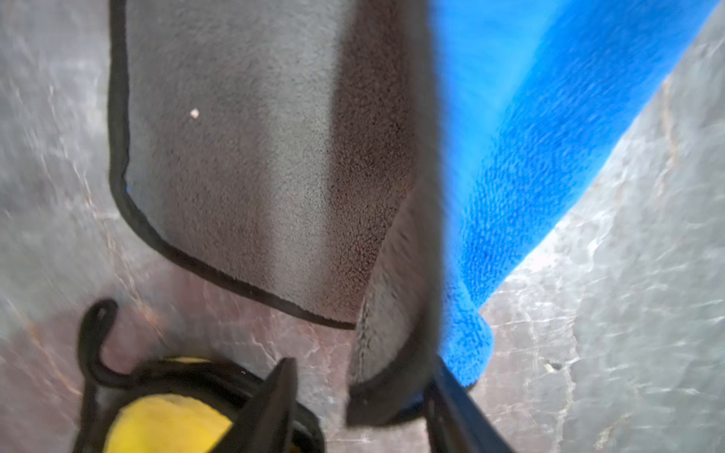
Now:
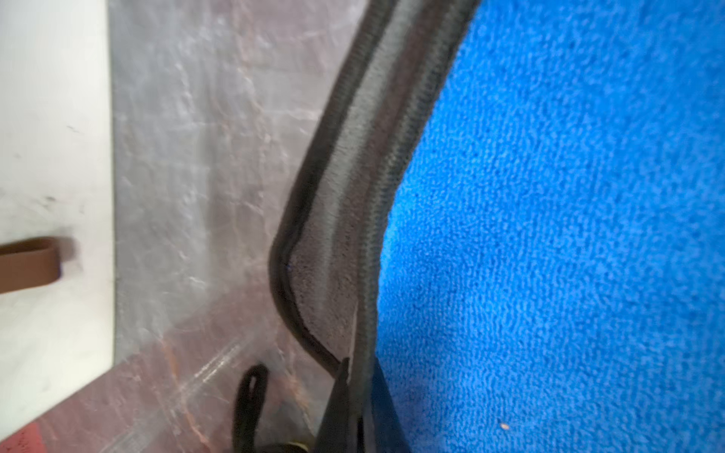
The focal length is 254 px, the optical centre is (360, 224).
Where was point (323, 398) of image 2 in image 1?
[166, 310]
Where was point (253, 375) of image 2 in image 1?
[101, 307]
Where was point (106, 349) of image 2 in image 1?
out of view
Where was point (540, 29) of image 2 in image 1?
out of view
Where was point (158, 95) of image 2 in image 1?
out of view
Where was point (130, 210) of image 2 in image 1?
out of view
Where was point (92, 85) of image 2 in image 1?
out of view
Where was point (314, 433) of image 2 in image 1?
[170, 345]
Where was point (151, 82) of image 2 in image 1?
out of view
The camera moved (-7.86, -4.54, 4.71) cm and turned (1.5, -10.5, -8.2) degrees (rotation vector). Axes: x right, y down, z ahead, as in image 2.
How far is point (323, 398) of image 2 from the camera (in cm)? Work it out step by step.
Same point in image 1: (166, 310)
Lens distortion: small, but non-square pixels can throw off triangulation
Depth by eye ≈ 13.2 cm
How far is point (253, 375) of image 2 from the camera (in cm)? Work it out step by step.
Same point in image 1: (101, 307)
Lens distortion: small, but non-square pixels can throw off triangulation
Depth by eye ≈ 13.8 cm
